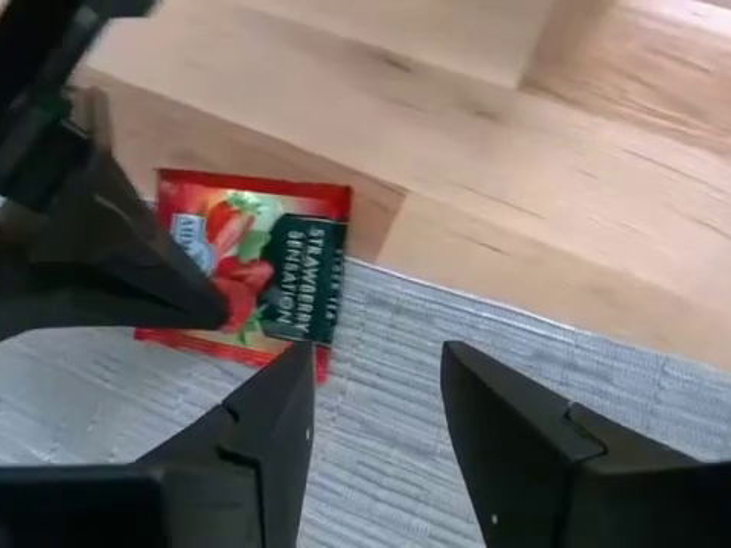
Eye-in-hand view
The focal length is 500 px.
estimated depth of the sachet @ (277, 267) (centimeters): 17.7
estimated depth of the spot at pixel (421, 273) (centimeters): 16.6
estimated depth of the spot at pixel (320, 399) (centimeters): 16.7
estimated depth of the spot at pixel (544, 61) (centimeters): 16.8
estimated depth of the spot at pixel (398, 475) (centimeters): 15.8
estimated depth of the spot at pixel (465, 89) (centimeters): 17.2
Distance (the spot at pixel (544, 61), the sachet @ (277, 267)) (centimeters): 11.4
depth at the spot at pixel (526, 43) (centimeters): 17.0
